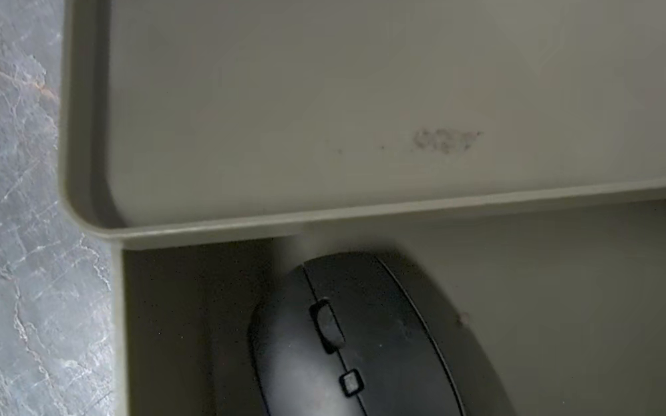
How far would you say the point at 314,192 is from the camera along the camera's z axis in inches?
4.75

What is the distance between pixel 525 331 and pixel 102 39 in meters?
0.16

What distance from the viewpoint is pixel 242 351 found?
0.548ft

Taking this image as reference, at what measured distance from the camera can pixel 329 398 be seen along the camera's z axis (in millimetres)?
134

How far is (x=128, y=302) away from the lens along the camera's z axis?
4.64 inches

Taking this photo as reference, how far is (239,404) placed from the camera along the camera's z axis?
16.2 centimetres

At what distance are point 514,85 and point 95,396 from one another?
31.6 cm

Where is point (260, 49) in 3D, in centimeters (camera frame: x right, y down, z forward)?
(-1.8, -4.0, 13.7)

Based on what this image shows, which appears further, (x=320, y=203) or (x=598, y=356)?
(x=598, y=356)

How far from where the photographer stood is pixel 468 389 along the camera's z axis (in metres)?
0.15

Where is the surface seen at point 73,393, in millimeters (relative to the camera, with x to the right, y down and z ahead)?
(-164, 115, 320)

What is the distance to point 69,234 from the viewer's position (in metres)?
0.35

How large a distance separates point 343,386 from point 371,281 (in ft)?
0.11

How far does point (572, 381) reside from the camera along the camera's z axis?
0.486ft

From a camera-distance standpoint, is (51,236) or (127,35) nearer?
(127,35)

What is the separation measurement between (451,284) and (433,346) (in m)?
0.03

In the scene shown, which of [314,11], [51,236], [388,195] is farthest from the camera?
[51,236]
